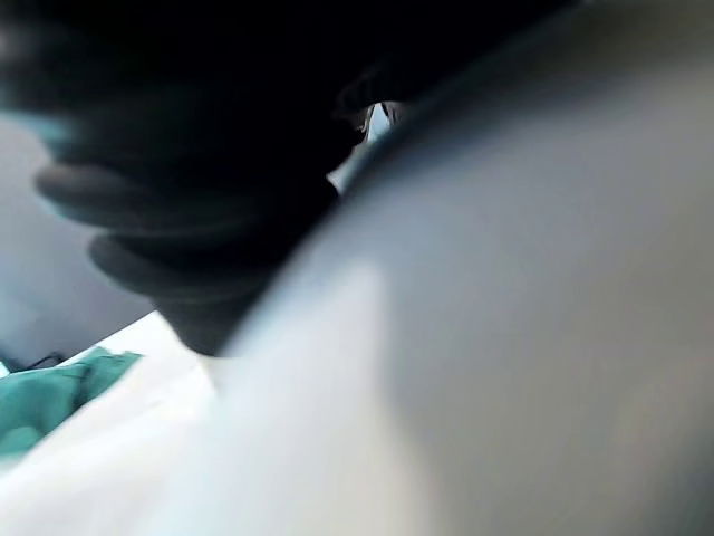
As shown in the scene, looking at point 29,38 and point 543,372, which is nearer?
point 29,38

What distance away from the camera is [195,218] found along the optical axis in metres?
0.070

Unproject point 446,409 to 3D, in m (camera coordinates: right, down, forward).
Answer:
(0.026, 0.030, 0.085)

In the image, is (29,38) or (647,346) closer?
(29,38)

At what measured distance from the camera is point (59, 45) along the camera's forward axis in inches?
2.48

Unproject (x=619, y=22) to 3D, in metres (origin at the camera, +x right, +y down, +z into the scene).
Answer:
(0.083, -0.078, 0.104)

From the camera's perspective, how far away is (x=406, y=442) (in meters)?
0.083

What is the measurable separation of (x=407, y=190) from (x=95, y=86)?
0.069 m

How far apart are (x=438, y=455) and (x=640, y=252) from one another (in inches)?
3.11

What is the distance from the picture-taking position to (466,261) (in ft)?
0.273

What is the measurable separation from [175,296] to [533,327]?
3.63 inches

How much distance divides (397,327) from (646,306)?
7.0cm

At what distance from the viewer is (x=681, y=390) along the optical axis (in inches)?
3.56

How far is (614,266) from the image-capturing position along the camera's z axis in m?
0.100

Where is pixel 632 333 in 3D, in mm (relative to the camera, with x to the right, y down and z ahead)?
(80, 13, 96)

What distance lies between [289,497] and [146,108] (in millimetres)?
125

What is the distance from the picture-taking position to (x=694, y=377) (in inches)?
3.53

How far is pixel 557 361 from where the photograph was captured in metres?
0.101

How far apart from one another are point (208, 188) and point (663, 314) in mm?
118

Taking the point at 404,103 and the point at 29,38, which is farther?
the point at 404,103

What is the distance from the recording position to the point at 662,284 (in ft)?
0.315
